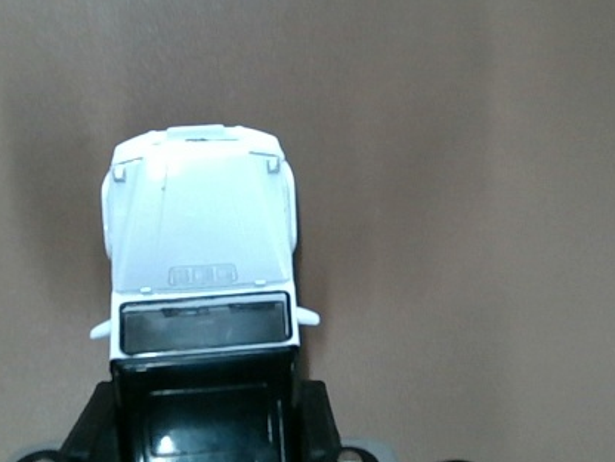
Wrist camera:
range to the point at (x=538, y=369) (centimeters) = 19.9
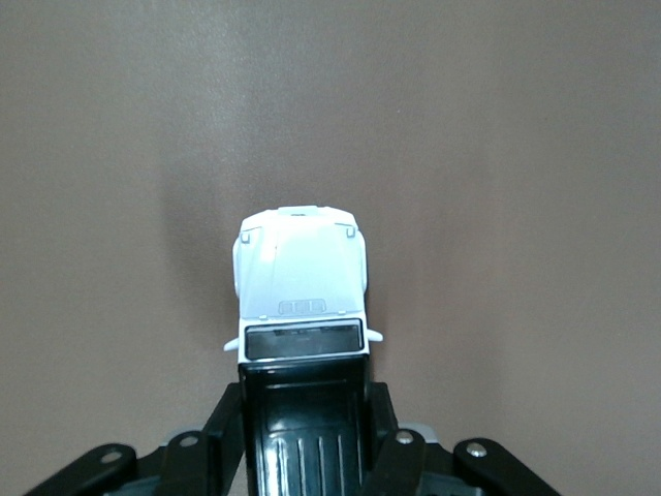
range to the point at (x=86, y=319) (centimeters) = 17.1
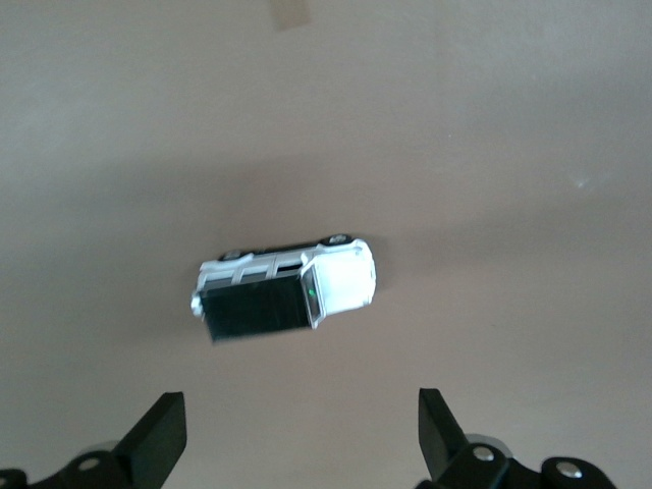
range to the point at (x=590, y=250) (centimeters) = 31.4
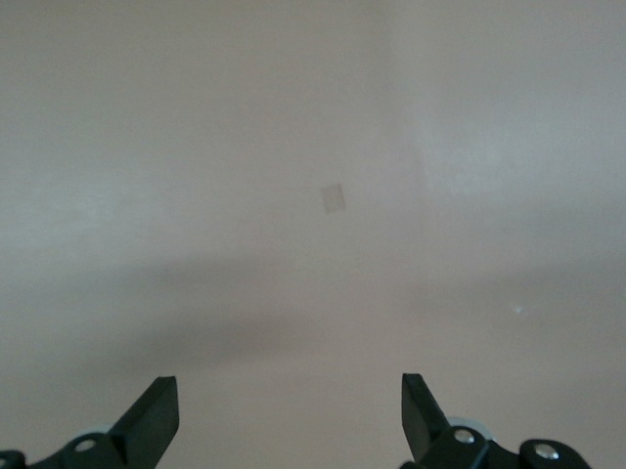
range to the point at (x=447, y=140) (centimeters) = 40.9
